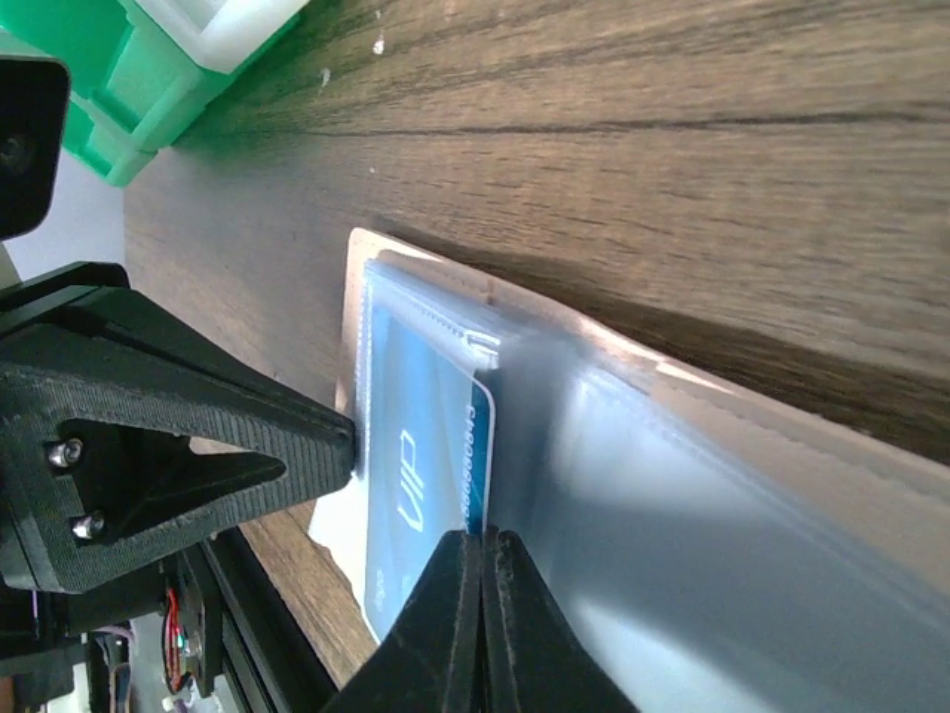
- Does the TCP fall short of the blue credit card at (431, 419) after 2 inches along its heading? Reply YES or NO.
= NO.
